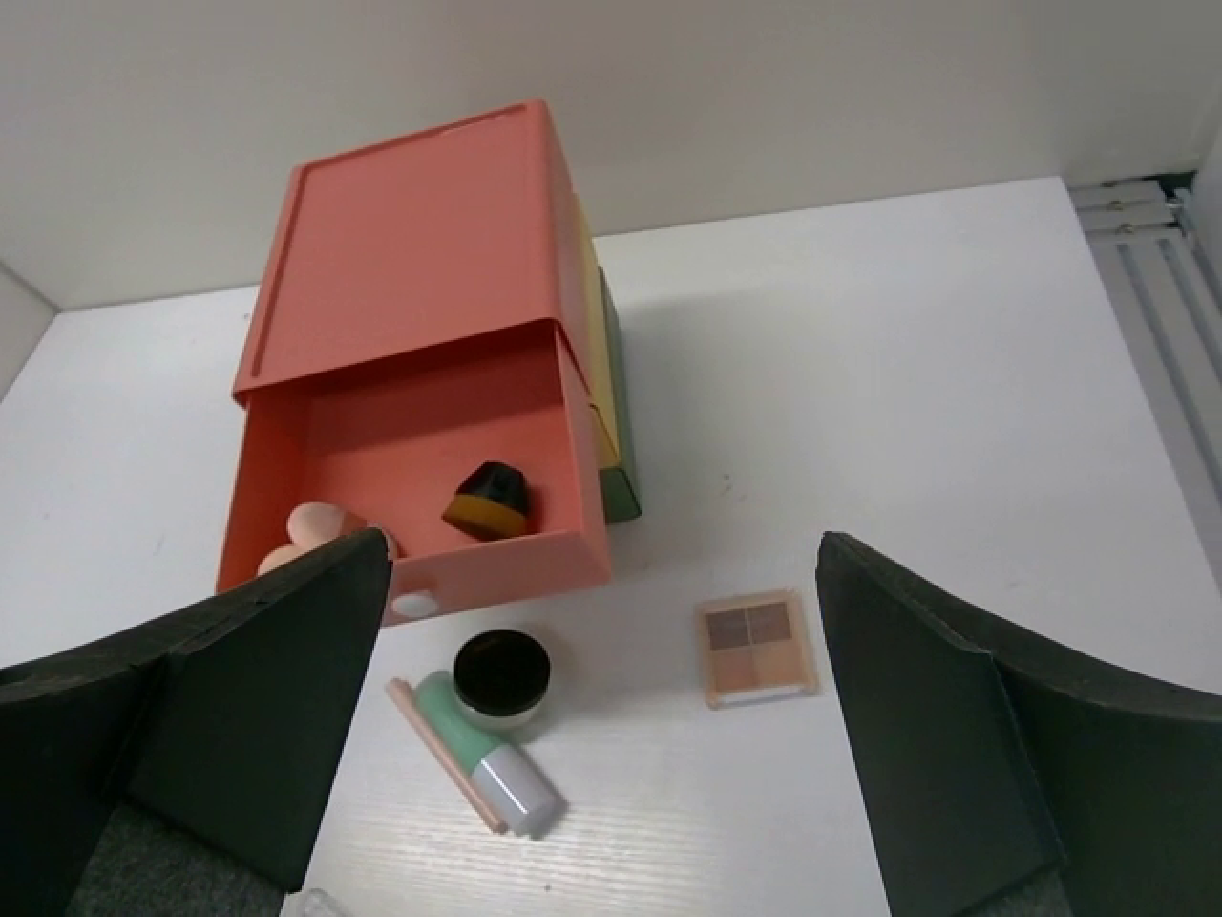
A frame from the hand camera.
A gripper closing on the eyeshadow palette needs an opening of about 0.065 metres.
